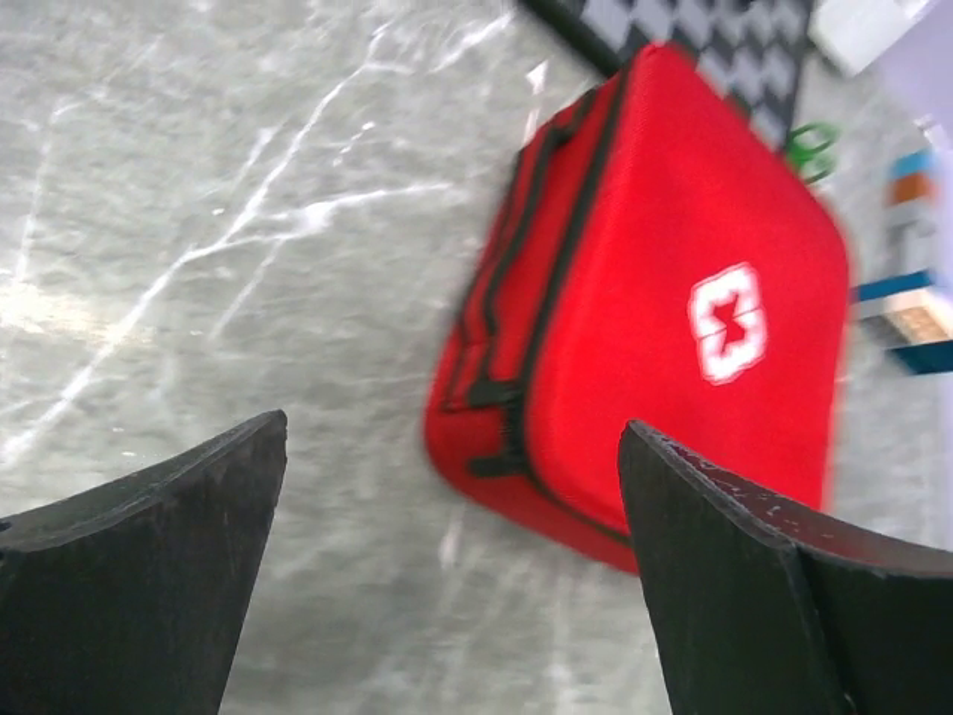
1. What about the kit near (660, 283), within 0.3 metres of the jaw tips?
yes
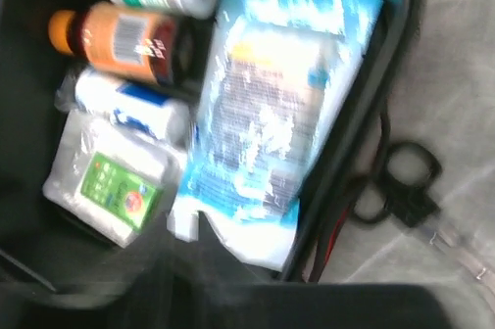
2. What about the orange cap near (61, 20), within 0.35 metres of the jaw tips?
yes
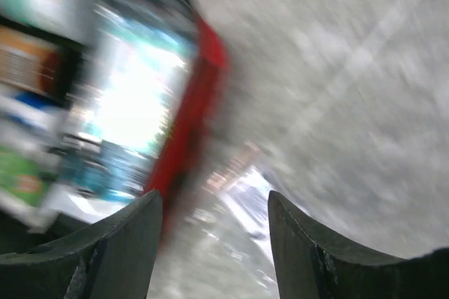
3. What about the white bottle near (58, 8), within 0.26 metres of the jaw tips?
yes
